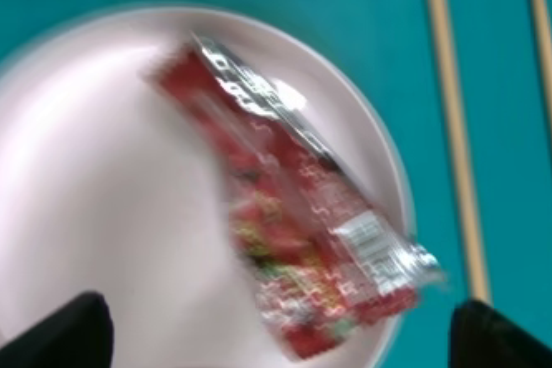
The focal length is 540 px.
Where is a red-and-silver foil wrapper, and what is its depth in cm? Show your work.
Location: (338, 269)
Endpoints: (161, 89), (377, 320)
Size in the image = √((377 − 161)² + (320 − 89)²) = 316 px
Actual size ≈ 12.7 cm
Distance from the camera = focal length × actual size ÷ size in the image = 540 × 12.7 ÷ 316 = 21.7 cm
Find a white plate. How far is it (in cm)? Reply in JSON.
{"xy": [70, 206], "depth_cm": 22.3}
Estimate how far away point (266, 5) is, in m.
0.238
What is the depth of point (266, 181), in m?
0.206
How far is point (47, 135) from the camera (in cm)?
21.5
